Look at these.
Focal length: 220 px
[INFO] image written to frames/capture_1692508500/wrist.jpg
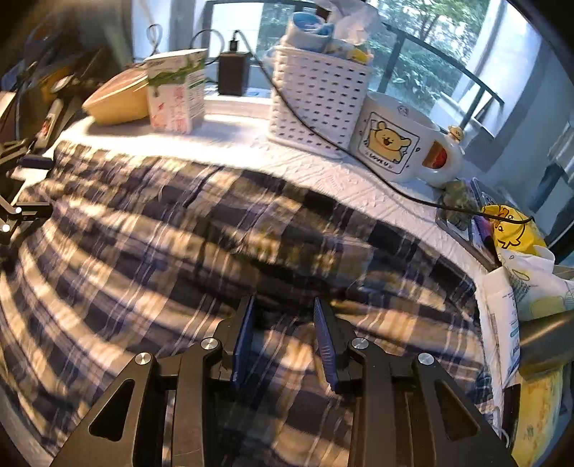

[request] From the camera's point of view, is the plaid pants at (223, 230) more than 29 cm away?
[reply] No.
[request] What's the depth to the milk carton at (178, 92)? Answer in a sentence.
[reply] The distance from the camera to the milk carton at (178, 92) comes out to 18.0 cm.
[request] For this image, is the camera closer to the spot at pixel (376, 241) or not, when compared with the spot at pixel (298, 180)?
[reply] Yes.
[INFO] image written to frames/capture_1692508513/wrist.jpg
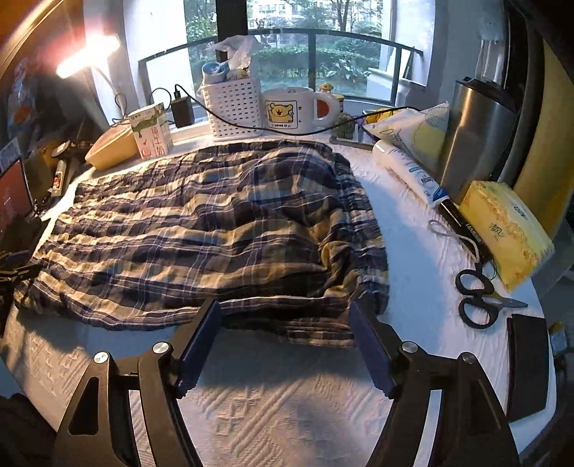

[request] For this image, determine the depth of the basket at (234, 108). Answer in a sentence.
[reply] The scene depth at the basket at (234, 108) is 31.9 cm.
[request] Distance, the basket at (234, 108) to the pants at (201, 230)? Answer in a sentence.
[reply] Measured point to point, the basket at (234, 108) and the pants at (201, 230) are 26.1 cm apart.
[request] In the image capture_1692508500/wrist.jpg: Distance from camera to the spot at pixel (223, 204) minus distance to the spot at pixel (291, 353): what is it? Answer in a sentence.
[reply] Along the depth axis, the spot at pixel (223, 204) lies beyond the spot at pixel (291, 353) by 2.8 cm.
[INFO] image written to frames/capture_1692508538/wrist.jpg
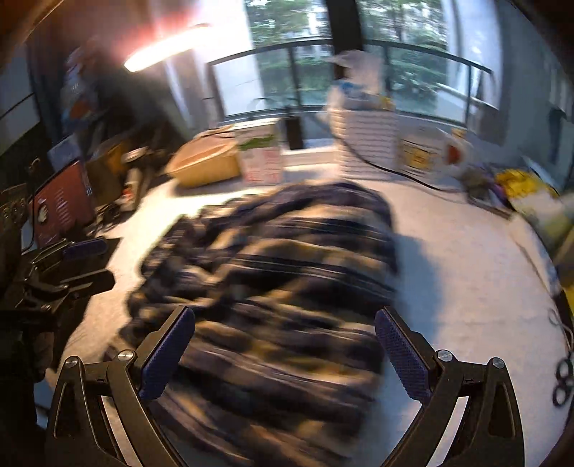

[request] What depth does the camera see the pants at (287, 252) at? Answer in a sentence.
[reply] The z-distance from the camera to the pants at (287, 252) is 15.8 cm.
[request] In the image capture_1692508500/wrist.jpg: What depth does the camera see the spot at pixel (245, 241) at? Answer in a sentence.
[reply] The distance between the lens and the spot at pixel (245, 241) is 11.5 cm.
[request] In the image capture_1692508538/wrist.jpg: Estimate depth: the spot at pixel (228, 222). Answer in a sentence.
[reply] The image puts the spot at pixel (228, 222) at a depth of 21.3 cm.
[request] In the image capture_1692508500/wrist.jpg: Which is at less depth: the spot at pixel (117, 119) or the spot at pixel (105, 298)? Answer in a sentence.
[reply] Checking the spot at pixel (117, 119) against the spot at pixel (105, 298), the one with less depth is the spot at pixel (105, 298).
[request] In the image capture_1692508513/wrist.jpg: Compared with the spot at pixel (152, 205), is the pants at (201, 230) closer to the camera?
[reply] Yes.
